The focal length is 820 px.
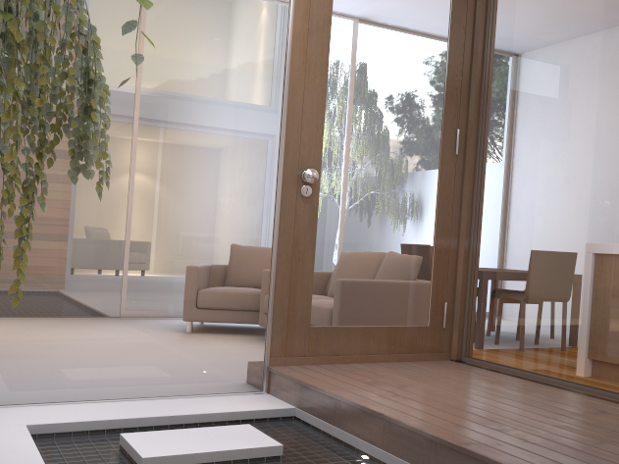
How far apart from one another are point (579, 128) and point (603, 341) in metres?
1.05

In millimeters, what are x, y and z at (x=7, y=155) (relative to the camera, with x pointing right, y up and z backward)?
(-500, 128, -1559)

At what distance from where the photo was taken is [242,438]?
3.30 m

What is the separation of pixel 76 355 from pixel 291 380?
0.95 metres

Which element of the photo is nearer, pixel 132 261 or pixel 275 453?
pixel 275 453

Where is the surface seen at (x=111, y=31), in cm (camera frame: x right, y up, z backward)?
(-87, 89, -401)

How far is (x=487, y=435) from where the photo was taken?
9.03ft

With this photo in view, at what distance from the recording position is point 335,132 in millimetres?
4417

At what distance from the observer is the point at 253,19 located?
4249 mm

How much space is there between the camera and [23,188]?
1.97 meters

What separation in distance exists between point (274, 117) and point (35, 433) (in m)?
1.78

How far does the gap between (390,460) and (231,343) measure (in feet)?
4.56

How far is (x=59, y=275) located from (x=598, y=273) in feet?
7.90

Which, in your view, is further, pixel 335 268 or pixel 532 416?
pixel 335 268

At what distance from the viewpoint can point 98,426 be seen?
362 cm

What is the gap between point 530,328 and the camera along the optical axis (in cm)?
411

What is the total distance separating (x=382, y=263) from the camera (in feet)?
14.8

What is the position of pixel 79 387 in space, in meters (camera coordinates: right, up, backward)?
(-0.98, -0.70, -3.97)

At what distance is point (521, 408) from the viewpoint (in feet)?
10.6

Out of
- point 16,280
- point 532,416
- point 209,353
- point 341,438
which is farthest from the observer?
point 209,353

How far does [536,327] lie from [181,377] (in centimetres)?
174

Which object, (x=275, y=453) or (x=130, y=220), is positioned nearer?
(x=275, y=453)

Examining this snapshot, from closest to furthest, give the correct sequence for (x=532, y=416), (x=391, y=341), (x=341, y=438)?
(x=532, y=416)
(x=341, y=438)
(x=391, y=341)
